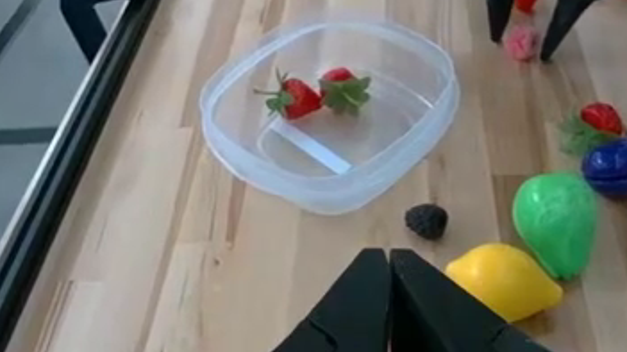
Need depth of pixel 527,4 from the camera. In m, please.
Roughly 0.525 m from the viewpoint.
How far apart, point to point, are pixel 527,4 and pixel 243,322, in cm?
Approximately 38.2 cm.
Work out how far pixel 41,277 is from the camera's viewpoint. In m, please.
About 0.423 m.
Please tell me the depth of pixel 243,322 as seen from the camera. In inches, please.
Around 14.6 in.
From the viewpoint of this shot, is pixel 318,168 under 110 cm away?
yes
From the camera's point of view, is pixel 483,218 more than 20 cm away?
yes
